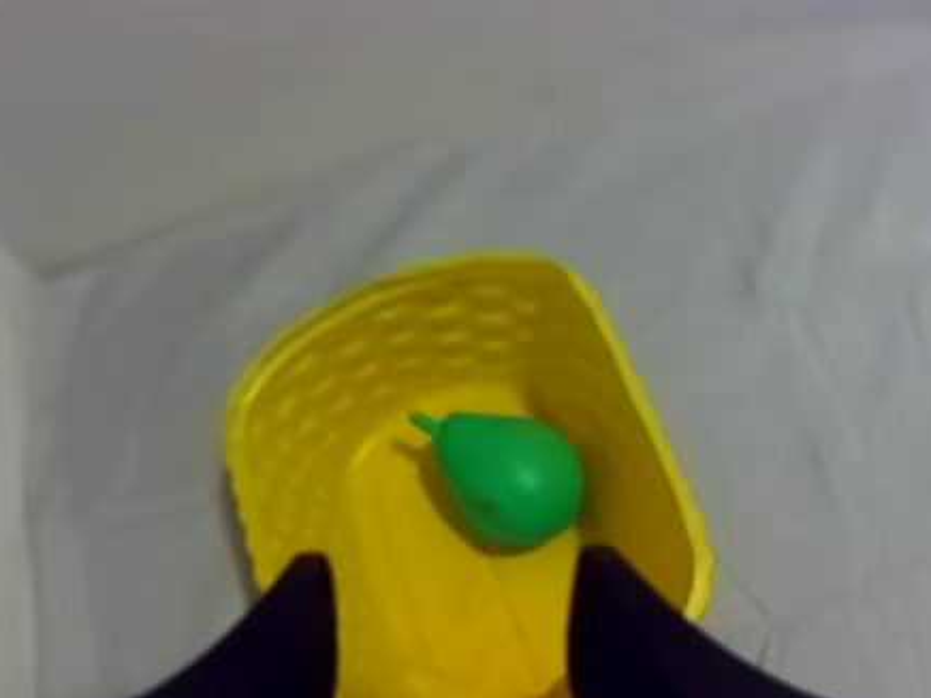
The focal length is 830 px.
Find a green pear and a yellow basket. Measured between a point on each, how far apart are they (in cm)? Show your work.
Green pear: at (509, 474), depth ≈ 42.8 cm
Yellow basket: at (643, 481), depth ≈ 36.9 cm
Offset in the image plane ≈ 5.7 cm
Depth offset = 42.8 - 36.9 = 5.9 cm
Distance = √(offset in the image plane² + depth offset²) = √(5.7² + 5.9²) = 8.2 cm
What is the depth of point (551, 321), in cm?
42.9
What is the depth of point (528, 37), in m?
0.54
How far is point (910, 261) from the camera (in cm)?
46.9
